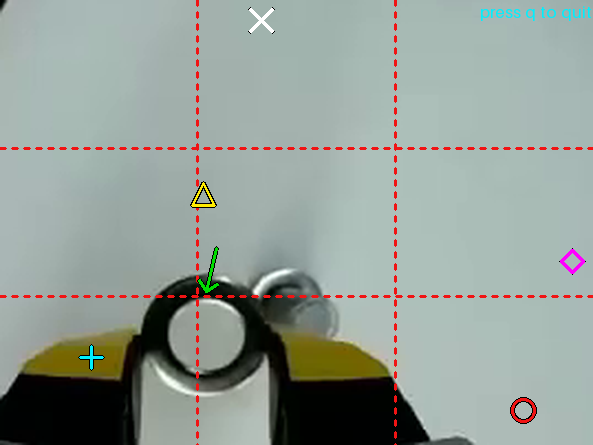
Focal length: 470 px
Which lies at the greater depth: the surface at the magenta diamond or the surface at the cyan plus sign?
The surface at the magenta diamond

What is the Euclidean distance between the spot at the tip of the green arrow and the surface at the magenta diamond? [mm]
249 mm

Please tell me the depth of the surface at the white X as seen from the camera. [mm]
239 mm

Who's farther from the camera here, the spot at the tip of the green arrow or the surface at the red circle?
The surface at the red circle

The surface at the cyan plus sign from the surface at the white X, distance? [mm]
208 mm

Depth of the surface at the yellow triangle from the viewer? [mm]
224 mm

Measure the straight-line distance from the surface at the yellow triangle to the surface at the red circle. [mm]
237 mm

